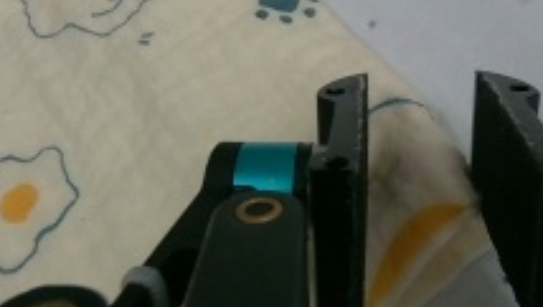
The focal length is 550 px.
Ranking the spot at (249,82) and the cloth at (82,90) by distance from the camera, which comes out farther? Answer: the cloth at (82,90)
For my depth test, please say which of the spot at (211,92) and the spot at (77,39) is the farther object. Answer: the spot at (77,39)
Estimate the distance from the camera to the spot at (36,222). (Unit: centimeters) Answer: 14.5 cm
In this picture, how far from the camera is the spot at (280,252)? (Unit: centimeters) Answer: 6.2 cm
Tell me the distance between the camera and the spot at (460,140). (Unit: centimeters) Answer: 9.9 cm
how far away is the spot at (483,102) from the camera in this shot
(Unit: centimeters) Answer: 8.7 cm
